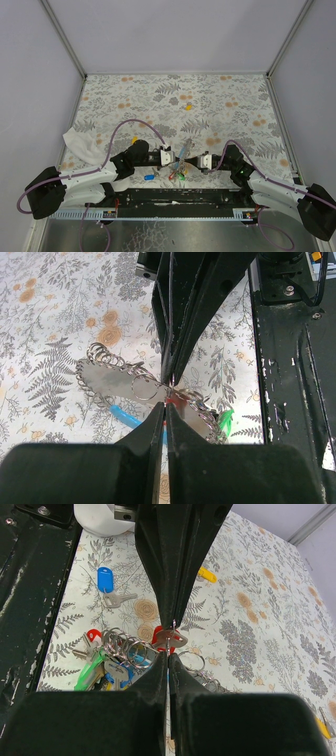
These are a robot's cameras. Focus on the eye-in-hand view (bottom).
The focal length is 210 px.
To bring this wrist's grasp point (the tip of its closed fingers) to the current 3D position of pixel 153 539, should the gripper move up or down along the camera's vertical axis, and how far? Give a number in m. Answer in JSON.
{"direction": "up", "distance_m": 0.083}

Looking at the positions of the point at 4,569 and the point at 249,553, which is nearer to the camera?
the point at 4,569

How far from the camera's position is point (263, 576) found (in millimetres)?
532

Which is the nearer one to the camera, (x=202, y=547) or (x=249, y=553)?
(x=202, y=547)

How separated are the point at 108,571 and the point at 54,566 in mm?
71

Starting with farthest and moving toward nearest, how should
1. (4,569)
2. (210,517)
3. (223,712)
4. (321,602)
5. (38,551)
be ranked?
1. (321,602)
2. (38,551)
3. (4,569)
4. (210,517)
5. (223,712)

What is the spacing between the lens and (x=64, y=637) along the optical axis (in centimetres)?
23.7

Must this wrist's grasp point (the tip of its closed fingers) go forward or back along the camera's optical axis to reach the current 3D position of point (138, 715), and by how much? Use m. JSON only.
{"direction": "back", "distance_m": 0.112}

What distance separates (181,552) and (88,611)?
183 mm

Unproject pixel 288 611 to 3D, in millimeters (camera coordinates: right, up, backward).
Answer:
(297, 54, -508)

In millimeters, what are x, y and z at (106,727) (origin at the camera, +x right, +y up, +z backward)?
(-10, -14, -31)

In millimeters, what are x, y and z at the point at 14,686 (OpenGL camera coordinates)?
(-149, -52, -195)

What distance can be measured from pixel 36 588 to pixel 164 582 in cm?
19.6

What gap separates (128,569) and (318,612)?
0.56 m

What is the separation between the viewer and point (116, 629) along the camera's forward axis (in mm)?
270

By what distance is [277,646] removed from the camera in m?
0.42

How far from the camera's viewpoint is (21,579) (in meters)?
0.24

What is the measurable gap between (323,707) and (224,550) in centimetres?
39.9

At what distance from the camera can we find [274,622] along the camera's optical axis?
0.45m

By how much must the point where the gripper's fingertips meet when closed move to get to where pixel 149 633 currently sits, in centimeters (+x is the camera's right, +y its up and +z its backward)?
(-2.8, 1.6, -14.3)

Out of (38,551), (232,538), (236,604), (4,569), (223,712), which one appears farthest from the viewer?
(232,538)

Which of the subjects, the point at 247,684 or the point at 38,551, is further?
the point at 247,684

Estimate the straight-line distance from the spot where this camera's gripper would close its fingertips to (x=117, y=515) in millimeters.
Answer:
114

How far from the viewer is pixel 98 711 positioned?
0.106 ft

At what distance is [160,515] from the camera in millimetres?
109

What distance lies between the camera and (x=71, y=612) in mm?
254

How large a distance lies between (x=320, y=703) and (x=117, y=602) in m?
0.42
